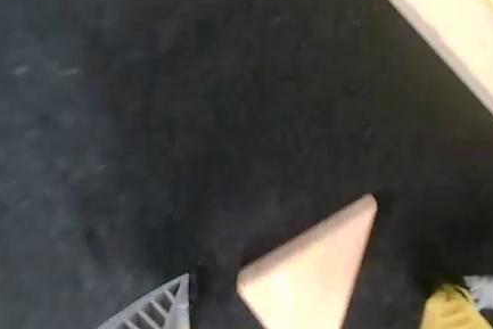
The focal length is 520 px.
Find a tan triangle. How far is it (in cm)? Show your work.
Location: (309, 289)
Endpoints: (245, 267), (350, 298)
Size in the image = sqrt((350 - 245)^2 + (298 - 267)^2) = 109 px
Real size ≈ 2.4 cm
Distance from the camera = focal length * real size / size in the image = 520 * 2.4 / 109 = 11.4 cm
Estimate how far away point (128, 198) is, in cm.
11.3
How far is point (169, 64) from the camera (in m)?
0.102
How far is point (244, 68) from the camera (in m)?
0.102
